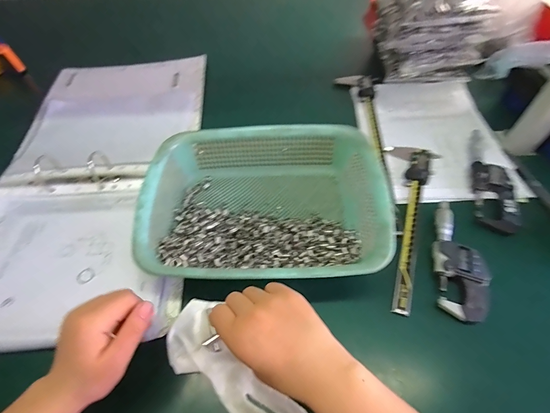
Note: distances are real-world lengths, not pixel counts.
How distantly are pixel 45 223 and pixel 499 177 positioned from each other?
0.660 metres

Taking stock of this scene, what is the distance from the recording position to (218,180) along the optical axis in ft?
1.543

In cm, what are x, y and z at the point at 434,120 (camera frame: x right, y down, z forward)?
(28.5, -15.4, 55.0)

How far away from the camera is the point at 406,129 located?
54.8cm

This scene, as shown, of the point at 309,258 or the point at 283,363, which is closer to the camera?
the point at 283,363

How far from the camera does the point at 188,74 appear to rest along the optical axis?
663 mm

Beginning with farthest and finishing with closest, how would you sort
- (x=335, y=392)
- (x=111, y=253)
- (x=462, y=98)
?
(x=462, y=98)
(x=111, y=253)
(x=335, y=392)

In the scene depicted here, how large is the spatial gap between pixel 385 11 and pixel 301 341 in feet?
2.142

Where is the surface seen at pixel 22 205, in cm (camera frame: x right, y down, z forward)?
(-37.9, -0.1, 43.9)

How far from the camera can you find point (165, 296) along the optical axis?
1.213 feet

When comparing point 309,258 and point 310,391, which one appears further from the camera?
point 309,258

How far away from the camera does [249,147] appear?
455mm

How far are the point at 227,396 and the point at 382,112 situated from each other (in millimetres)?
522

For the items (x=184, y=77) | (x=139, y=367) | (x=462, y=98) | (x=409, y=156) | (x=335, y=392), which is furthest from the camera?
(x=184, y=77)

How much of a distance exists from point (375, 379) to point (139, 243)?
0.890 ft

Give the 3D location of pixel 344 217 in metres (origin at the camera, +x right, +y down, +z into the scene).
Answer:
(0.098, 0.016, 0.432)

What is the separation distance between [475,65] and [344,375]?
2.084 ft

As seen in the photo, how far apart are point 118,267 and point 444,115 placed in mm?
586

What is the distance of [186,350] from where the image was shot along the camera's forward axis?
332 mm

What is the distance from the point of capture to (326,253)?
0.378 m

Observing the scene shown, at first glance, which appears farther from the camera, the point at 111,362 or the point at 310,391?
the point at 111,362

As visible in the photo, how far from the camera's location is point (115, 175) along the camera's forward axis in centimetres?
48.7

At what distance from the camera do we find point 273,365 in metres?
0.238
